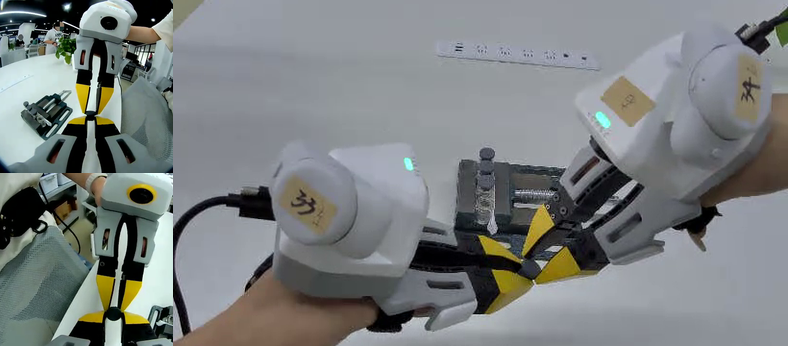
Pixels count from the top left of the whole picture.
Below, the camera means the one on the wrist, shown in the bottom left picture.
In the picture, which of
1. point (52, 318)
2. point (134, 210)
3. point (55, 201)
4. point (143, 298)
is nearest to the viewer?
point (134, 210)

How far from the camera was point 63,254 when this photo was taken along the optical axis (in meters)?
0.257

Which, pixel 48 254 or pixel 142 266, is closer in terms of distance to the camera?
pixel 142 266

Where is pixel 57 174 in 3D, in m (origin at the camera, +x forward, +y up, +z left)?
(1.087, 1.115, 0.468)

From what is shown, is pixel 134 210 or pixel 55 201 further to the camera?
pixel 55 201

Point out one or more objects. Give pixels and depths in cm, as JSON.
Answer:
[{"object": "stopper", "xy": [112, 313], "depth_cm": 11.1}]

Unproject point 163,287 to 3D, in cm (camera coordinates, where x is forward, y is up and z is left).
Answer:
(22.2, -7.5, -19.6)

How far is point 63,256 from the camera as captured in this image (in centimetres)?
25.9

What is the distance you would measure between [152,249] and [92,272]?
19.6 centimetres

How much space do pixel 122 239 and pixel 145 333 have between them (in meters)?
0.327

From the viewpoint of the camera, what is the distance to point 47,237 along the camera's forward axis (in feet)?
0.726

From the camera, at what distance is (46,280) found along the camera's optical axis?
244 millimetres

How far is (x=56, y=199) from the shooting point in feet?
4.638

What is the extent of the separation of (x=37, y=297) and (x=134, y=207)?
260 mm

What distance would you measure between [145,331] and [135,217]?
126 mm

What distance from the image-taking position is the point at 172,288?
0.211m

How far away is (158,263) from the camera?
26.7 cm

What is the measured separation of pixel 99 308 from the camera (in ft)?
0.765
